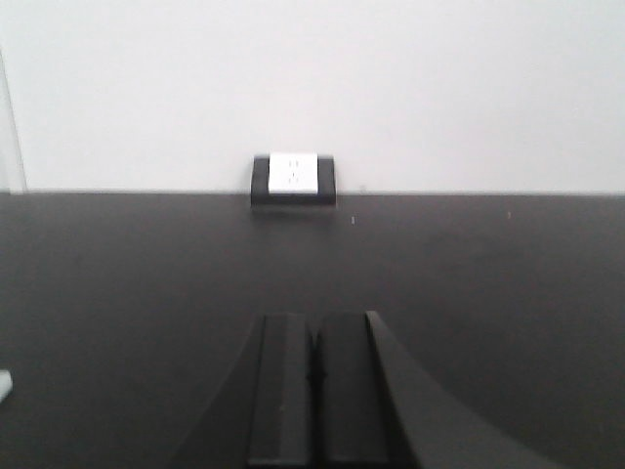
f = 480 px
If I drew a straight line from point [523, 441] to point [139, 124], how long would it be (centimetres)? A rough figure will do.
76 cm.
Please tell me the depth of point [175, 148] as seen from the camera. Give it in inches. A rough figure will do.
34 in.
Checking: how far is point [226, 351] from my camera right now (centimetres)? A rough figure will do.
45 cm.
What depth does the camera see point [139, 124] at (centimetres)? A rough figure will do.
86 cm.
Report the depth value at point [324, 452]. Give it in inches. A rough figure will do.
3 in.
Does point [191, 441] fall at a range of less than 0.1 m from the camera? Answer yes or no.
Yes.
